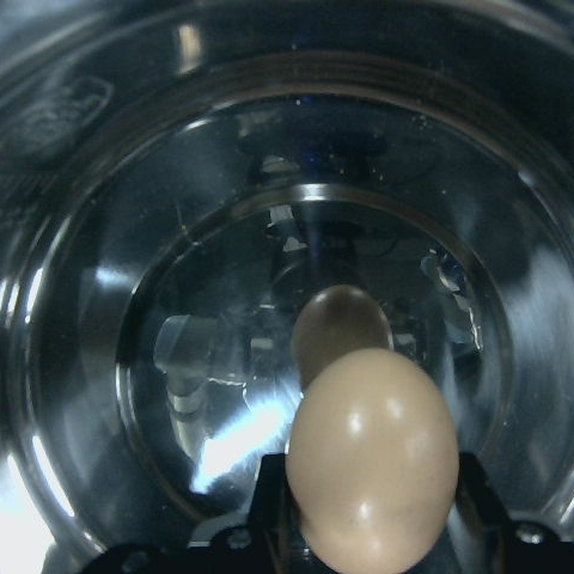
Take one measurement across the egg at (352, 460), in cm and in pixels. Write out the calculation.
True size ~ 4.3 cm
Edges: (286, 460), (457, 460)
Size in pixels = 457 - 286 = 171 px
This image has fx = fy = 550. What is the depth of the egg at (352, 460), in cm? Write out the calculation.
Distance from the camera = focal length * true size / size in pixels = 550 * 4.3 / 171 = 13.8 cm
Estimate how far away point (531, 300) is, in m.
0.17
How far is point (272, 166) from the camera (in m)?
0.16
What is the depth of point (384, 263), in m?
0.17
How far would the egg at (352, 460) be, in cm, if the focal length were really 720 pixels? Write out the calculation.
Distance from the camera = focal length * true size / size in pixels = 720 * 4.3 / 171 = 18.1 cm
